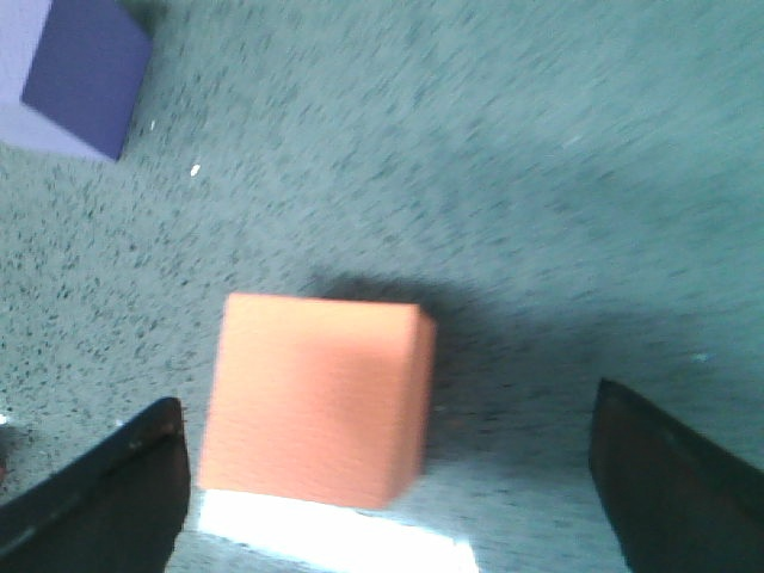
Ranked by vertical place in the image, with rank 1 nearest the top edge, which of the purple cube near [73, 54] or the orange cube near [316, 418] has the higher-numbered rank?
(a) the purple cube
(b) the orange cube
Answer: b
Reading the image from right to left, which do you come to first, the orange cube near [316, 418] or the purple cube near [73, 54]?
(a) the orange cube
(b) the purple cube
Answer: a
